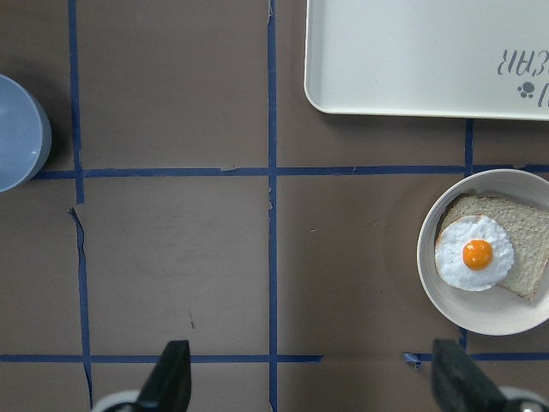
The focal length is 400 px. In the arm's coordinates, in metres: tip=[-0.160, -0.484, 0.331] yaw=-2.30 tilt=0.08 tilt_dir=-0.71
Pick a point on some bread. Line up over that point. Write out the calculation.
Bread: at (525, 223)
Where the gripper would land: (289, 244)
Offset right in the image ≈ 0.284 m
Offset up in the image ≈ 0.022 m
Image right, in the arm's axes = (cos(yaw), sin(yaw)) = (cos(-2.30), sin(-2.30)) = (-0.666, -0.746)
Image up, in the arm's axes = (-sin(yaw), cos(yaw)) = (0.746, -0.666)
Move = offset right × image right + offset up × image up = 0.284 × (-0.666, -0.746) + 0.022 × (0.746, -0.666) = (-0.173, -0.227) m
Goal = tip + move = (-0.160, -0.484) + (-0.173, -0.227) = (-0.333, -0.711) m
Distance to move = √((-0.173)² + (-0.227)²) = 0.285 m
Lined up before moving (within 0.02 m)? 0.285 ≥ 0.02, so no
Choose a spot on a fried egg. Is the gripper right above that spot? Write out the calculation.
Fried egg: at (473, 248)
Where the gripper would land: (289, 244)
Offset right in the image ≈ 0.216 m
Offset up in the image ≈ -0.006 m
Image right, in the arm's axes = (cos(yaw), sin(yaw)) = (cos(-2.30), sin(-2.30)) = (-0.666, -0.746)
Image up, in the arm's axes = (-sin(yaw), cos(yaw)) = (0.746, -0.666)
Move = offset right × image right + offset up × image up = 0.216 × (-0.666, -0.746) + (-0.006) × (0.746, -0.666) = (-0.148, -0.157) m
Goal = tip + move = (-0.160, -0.484) + (-0.148, -0.157) = (-0.308, -0.641) m
Distance to move = √((-0.148)² + (-0.157)²) = 0.216 m
Lined up (within 0.02 m)? 0.216 ≥ 0.02, so no
